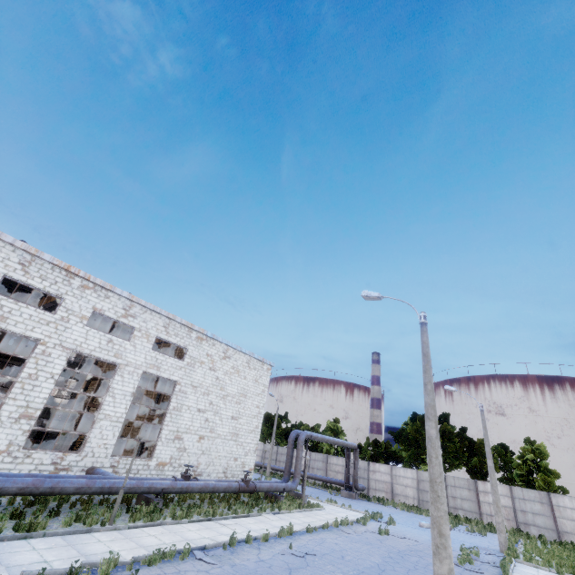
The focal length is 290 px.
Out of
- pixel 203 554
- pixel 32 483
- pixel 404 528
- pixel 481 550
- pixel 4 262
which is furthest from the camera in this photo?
pixel 404 528

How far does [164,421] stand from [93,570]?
1283 cm

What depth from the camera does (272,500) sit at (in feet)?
71.5

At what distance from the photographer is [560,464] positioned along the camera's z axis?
68.7m

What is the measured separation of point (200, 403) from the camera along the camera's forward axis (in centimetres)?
2307

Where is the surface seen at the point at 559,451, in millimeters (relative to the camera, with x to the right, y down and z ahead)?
(65340, 39822, 69892)

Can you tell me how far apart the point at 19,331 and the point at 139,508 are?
35.7 feet

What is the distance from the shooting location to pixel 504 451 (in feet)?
115

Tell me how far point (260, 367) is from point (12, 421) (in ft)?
60.9

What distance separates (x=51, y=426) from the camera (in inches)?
1751

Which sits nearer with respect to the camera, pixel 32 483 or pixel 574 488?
pixel 32 483

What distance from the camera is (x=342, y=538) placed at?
51.7 feet

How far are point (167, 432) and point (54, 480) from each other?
8906 mm

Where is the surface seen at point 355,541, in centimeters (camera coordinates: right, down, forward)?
(362, 1363, 1549)

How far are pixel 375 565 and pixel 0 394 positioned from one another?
5241 centimetres

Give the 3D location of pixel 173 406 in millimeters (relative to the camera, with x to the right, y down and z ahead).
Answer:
(-8369, 8749, 21193)

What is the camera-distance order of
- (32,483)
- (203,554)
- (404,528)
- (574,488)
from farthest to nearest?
(574,488)
(404,528)
(32,483)
(203,554)

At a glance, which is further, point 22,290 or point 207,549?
point 22,290

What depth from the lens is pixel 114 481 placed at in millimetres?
13692

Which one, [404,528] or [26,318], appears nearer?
[26,318]

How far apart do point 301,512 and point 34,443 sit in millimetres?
24039

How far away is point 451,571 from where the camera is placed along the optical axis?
24.1 ft

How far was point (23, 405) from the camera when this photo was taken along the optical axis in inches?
582
